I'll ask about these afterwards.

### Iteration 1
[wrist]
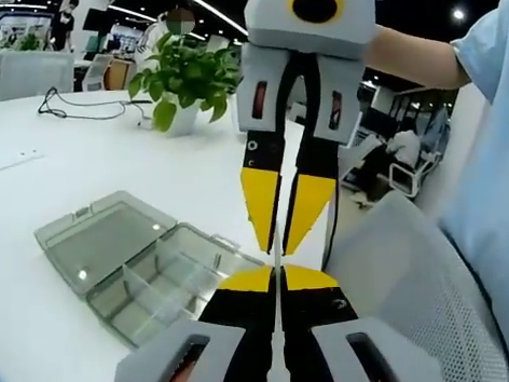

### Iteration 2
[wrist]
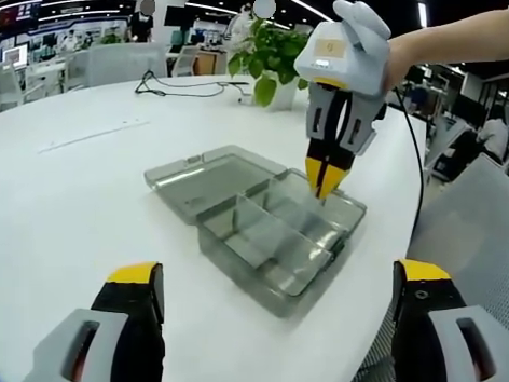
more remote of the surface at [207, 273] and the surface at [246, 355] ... the surface at [207, 273]
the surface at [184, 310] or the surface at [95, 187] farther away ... the surface at [95, 187]
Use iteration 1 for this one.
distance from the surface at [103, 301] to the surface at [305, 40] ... 26.4 centimetres
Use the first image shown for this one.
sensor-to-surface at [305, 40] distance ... 11.1 centimetres
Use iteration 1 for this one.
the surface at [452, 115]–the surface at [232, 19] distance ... 480.2 centimetres
